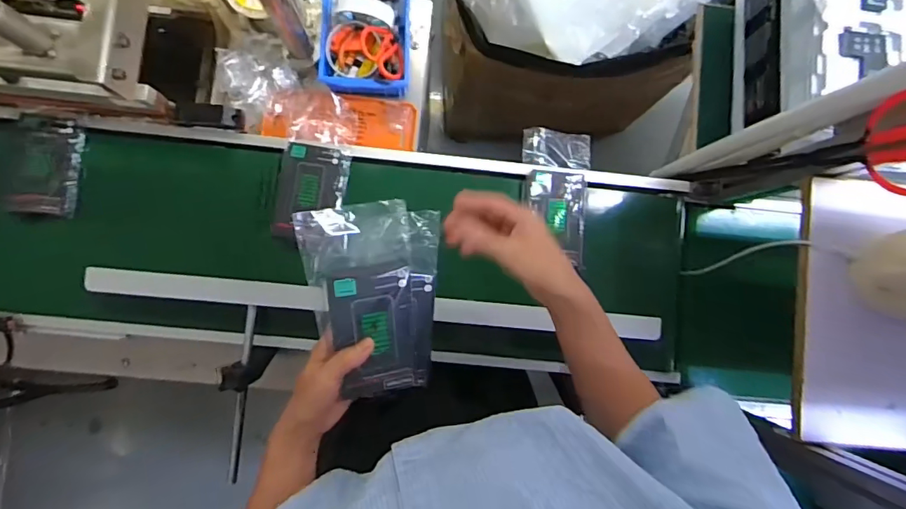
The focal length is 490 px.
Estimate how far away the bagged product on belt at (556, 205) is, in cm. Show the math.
Opposite edges: (586, 134), (574, 266)
Actual span ≈ 19.4 cm
Span in the image = √((586 − 574)² + (266 − 134)²) = 133 px
Depth = focal length × actual span / span in the image = 490 × 19.4 / 133 = 71.5 cm
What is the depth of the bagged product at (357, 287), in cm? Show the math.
Opposite edges: (363, 202), (363, 398)
Actual span ≈ 18.6 cm
Span in the image = 398 − 202 = 196 px
Depth = focal length × actual span / span in the image = 490 × 18.6 / 196 = 46.5 cm
